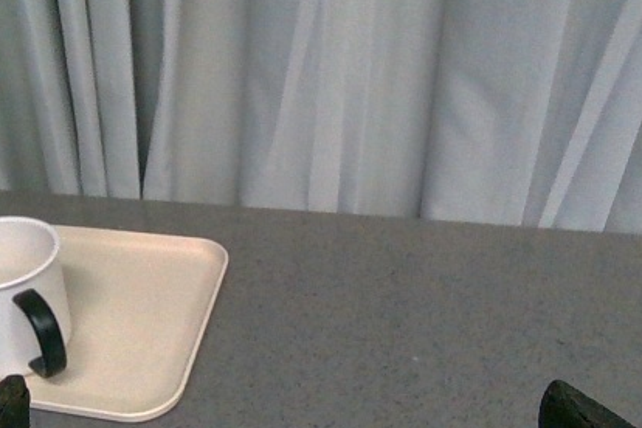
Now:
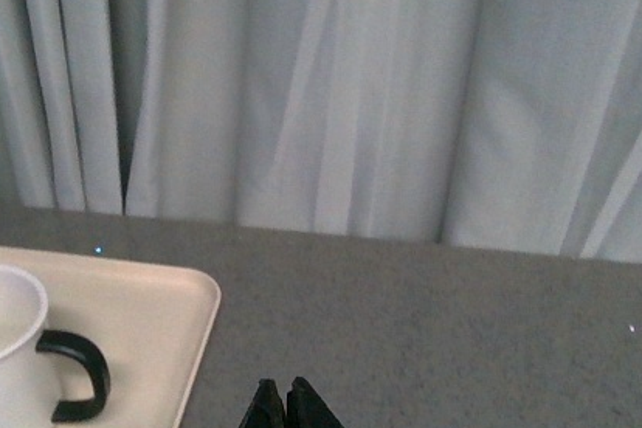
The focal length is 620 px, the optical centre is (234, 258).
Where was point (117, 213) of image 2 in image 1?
[135, 198]
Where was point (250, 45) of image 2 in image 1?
[250, 48]
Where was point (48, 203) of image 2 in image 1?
[75, 191]
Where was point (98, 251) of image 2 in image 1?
[119, 227]
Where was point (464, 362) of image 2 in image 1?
[435, 308]
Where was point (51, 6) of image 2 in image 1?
[81, 18]
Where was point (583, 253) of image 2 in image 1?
[541, 223]
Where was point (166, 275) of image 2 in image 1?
[181, 245]
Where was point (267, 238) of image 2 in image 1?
[267, 216]
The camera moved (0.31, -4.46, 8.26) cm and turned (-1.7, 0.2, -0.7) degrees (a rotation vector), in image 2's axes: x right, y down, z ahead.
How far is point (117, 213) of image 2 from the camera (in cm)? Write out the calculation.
Match in image 1: (135, 198)
Lens distortion: small
Without the rotation = (135, 198) rotated by (1.7, -0.2, 0.7) degrees = (133, 178)
Disparity in y = 178 - 213 = -35 px
Pixels from centre = 178 - 258 = -80 px
Depth = (focal length · move down - pixels from centre · move ahead) / disparity = (620 · (-4.46) - (-80) · 8.26) / (-35) = (-2765.2 - (-660.8)) / (-35) = -2104.4 / (-35) = 60.1 cm
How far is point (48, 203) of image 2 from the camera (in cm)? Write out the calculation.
Match in image 1: (75, 191)
Lens distortion: small
Without the rotation = (75, 191) rotated by (1.7, -0.2, 0.7) degrees = (73, 170)
Disparity in y = 170 - 203 = -33 px
Pixels from centre = 170 - 258 = -88 px
Depth = (focal length · move down - pixels from centre · move ahead) / disparity = (620 · (-4.46) - (-88) · 8.26) / (-33) = (-2765.2 - (-726.88)) / (-33) = -2038.32 / (-33) = 61.8 cm
